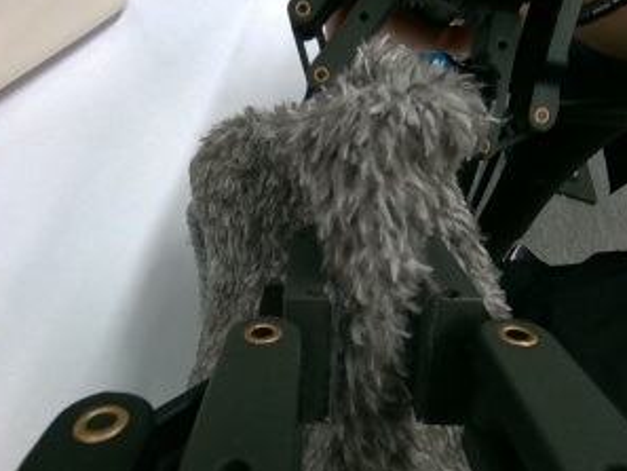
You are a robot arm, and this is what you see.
Distance of the spot at pixel 471,30 relative to the spot at pixel 514,227? Answer in m. Reply in plain English. Answer: About 0.423 m apart.
Check the photo: how much farther is the spot at pixel 106,298 than the spot at pixel 307,163? Answer in m. Reply in plain English. Answer: 0.126 m behind.
I need the actual distance from the spot at pixel 307,163 to the spot at pixel 140,60, not the on-screen one. Answer in m. Reply in plain English. Answer: 0.262 m
How far is the spot at pixel 514,227 from me, looking through this camera? Answer in m. Reply in plain English. Answer: Around 0.536 m.
Estimate how far from the lens the spot at pixel 100,34 is. Answer in m. Reply in plain English. Answer: Roughly 0.307 m from the viewpoint.
which of the spot at pixel 471,30 and the spot at pixel 104,288 does the camera see from farther away
Reply in plain English. Answer: The spot at pixel 104,288 is the more distant one.
distance camera the spot at pixel 140,60
Answer in m. Reply in plain English. Answer: It's about 0.304 m away.
